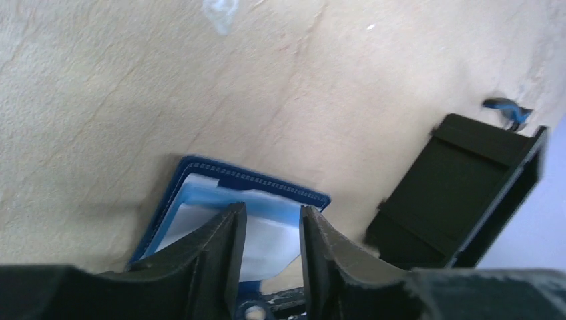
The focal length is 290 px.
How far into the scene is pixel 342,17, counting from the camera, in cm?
16.2 cm

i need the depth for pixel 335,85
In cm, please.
18.1 cm

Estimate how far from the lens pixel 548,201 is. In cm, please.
63.1 cm

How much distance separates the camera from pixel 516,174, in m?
0.228 m

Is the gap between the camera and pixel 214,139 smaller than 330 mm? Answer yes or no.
yes

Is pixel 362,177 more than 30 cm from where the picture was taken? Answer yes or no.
no

